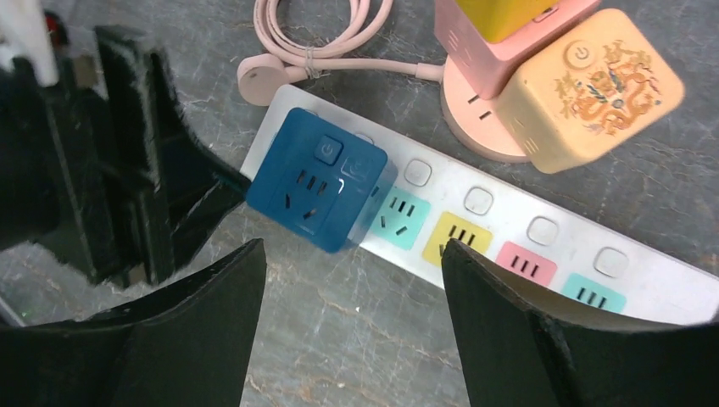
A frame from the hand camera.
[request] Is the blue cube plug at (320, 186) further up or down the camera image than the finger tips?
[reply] In the camera image, the blue cube plug at (320, 186) appears further up.
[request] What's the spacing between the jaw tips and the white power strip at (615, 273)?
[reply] About 167 millimetres from the white power strip at (615, 273).
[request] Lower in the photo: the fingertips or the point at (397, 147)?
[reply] In the photo, the fingertips appear lower than the point at (397, 147).
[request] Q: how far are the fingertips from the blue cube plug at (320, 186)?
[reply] About 48 millimetres from the blue cube plug at (320, 186).
